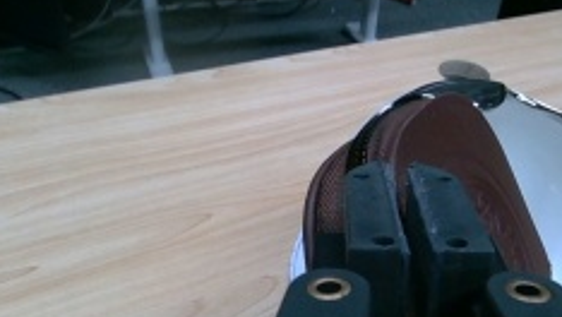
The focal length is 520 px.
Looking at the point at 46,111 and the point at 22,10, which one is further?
the point at 22,10

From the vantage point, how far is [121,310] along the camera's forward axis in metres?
0.279

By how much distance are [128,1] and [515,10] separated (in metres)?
1.310

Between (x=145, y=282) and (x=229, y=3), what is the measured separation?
206.7cm

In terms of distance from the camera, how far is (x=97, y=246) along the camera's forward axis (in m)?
0.314

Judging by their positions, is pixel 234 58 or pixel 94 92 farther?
pixel 234 58

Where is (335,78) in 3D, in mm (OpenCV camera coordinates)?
(50, -72, 471)

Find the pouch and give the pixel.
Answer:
(467, 145)

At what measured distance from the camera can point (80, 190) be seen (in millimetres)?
351

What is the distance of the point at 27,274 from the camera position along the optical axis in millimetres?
297

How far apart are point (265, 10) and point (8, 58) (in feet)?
3.135

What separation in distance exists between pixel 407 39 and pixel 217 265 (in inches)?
13.49

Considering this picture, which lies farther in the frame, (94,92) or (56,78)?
(56,78)

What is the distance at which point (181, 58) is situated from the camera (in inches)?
74.41

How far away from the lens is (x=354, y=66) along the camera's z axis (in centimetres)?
49.1

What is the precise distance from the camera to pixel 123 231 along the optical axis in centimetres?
32.3

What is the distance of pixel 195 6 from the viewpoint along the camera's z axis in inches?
85.96

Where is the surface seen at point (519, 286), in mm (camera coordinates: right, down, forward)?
(33, 18, 68)
